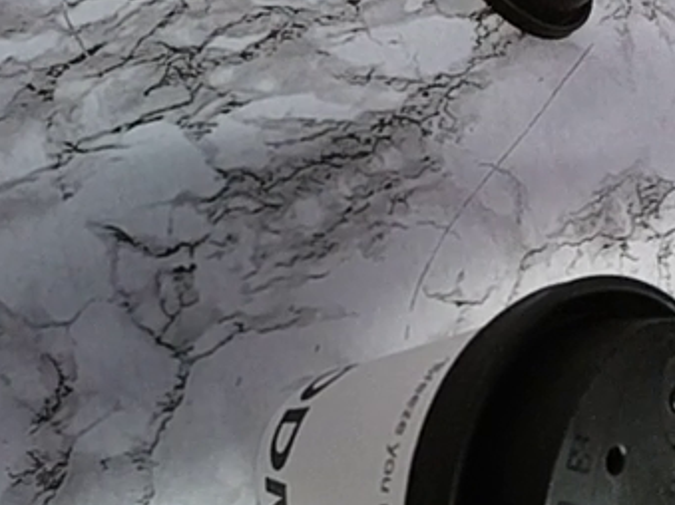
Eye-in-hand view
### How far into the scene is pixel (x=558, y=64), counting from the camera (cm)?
It's roughly 30.0 cm from the lens.

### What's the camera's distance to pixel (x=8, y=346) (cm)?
About 16.7 cm from the camera.

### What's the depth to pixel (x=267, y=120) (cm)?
The camera is 21.9 cm from pixel (x=267, y=120).

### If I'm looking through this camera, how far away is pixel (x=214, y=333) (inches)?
Roughly 7.7 in.

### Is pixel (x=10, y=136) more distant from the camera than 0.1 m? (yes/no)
Yes

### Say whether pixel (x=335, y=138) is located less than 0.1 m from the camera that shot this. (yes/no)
No

